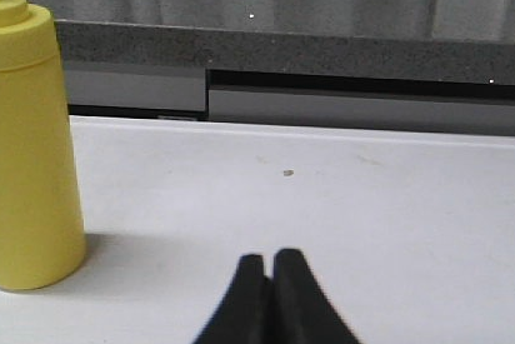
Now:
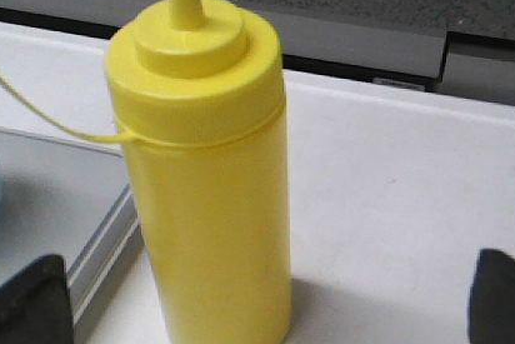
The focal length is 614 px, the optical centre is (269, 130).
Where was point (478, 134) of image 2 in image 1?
[233, 141]
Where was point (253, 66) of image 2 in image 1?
[31, 22]
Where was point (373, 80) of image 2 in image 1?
[157, 117]
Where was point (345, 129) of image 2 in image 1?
[134, 146]
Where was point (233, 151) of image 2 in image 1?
[21, 76]
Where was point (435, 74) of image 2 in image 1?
[203, 108]
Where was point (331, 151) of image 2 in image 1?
[122, 160]
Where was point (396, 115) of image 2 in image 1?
[174, 135]
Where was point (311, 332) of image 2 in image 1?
[102, 259]
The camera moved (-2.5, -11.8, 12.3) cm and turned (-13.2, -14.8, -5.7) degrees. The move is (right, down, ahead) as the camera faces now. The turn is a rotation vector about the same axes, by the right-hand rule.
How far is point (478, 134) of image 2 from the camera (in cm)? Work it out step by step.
In image 1: (233, 141)
Lens distortion: small
With the camera's turn undone = (233, 141) rotated by (13.2, 14.8, 5.7) degrees = (401, 0)
Disparity in y = 0 - 134 = -134 px
Pixels from centre = 0 - 130 = -130 px
Depth = (focal length * move down - pixels from centre * move ahead) / disparity = (614 * (-11.8) - (-130) * 12.3) / (-134) = (-7245.2 - (-1599)) / (-134) = -5646.2 / (-134) = 42.1 cm
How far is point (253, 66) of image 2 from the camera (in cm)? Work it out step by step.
In image 1: (31, 22)
Lens distortion: small
With the camera's turn undone = (31, 22) rotated by (13.2, 14.8, 5.7) degrees = (209, -137)
Disparity in y = -137 - 66 = -203 px
Pixels from centre = -137 - 130 = -267 px
Depth = (focal length * move down - pixels from centre * move ahead) / disparity = (614 * (-11.8) - (-267) * 12.3) / (-203) = (-7245.2 - (-3284.1)) / (-203) = -3961.1 / (-203) = 19.5 cm
